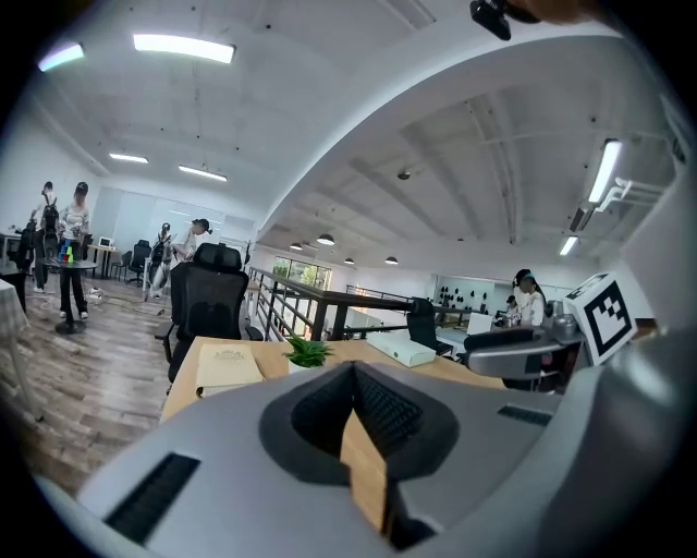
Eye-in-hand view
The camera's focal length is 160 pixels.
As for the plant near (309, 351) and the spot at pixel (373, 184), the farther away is the spot at pixel (373, 184).
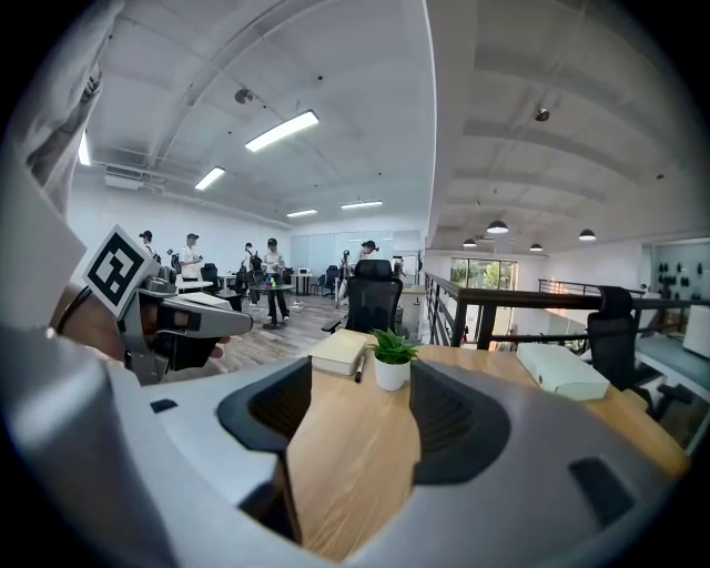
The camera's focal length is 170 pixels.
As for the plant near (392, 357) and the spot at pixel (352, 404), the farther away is the plant near (392, 357).
